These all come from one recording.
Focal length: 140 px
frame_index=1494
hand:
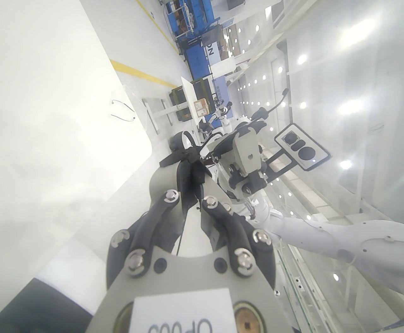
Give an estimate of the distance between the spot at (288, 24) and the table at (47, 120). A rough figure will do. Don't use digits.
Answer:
Six hundred seventy-four centimetres
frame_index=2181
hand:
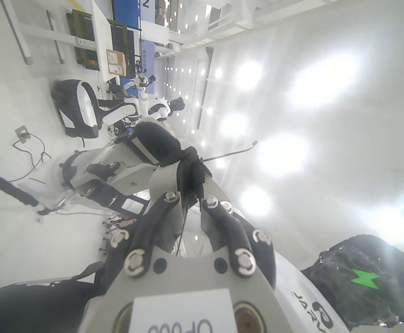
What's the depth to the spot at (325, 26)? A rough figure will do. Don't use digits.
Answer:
Two hundred eighty-six centimetres
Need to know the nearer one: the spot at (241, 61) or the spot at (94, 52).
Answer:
The spot at (94, 52)
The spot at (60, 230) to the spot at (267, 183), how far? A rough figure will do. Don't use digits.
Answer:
Four hundred forty-four centimetres
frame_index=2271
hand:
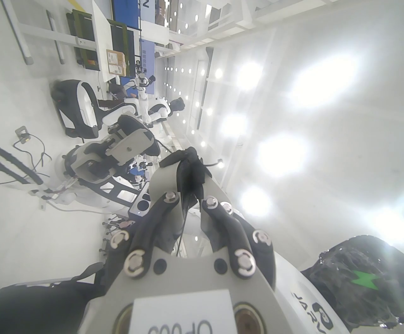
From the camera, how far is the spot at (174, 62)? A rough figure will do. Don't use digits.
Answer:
Seven hundred thirty-three centimetres
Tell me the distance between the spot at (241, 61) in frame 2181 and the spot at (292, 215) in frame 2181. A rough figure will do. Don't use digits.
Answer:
Four hundred eighty-two centimetres
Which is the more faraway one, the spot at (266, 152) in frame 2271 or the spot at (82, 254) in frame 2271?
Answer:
The spot at (266, 152) in frame 2271
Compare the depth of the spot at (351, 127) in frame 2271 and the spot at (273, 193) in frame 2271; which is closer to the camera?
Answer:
The spot at (351, 127) in frame 2271
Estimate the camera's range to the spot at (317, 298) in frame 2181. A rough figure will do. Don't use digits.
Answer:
Twenty-seven centimetres
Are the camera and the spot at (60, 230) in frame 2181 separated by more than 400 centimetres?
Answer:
No
